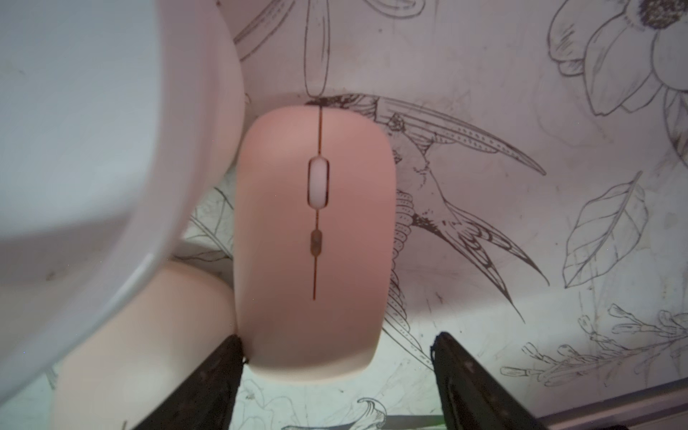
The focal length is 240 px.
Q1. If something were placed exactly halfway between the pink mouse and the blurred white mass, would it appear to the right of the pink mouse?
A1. No

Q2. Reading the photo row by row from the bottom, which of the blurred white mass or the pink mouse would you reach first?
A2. The pink mouse

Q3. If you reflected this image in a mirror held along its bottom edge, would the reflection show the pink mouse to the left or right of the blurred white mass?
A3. Right

